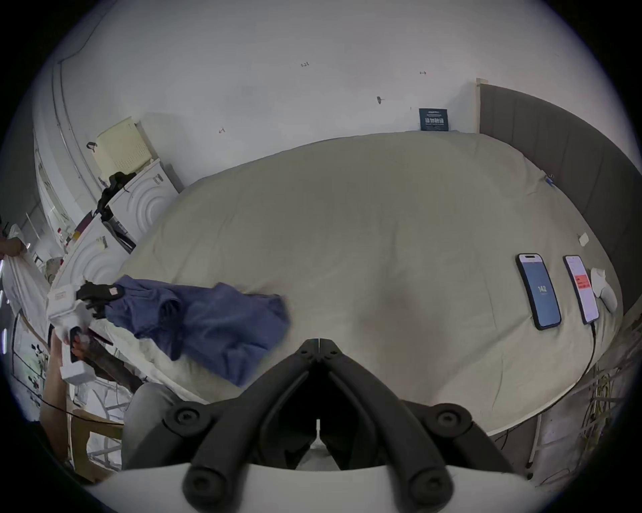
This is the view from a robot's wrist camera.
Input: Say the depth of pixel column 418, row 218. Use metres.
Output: Pixel column 418, row 218 sits about 0.360 metres away.
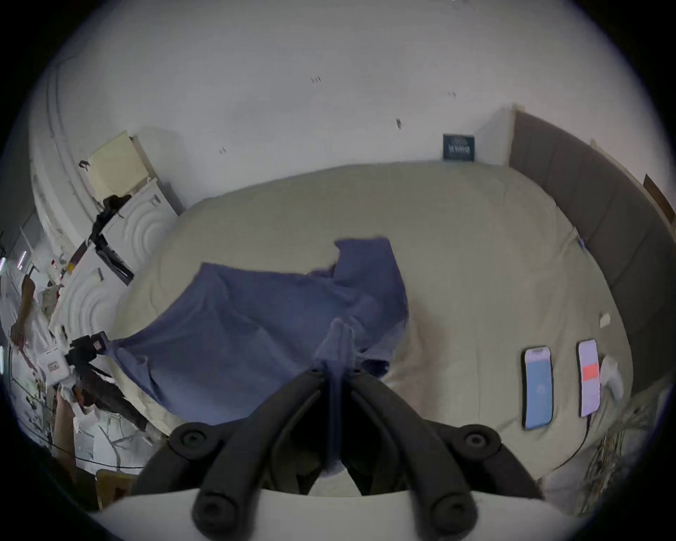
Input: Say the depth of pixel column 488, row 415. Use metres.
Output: Pixel column 488, row 415 sits about 0.202 metres away.
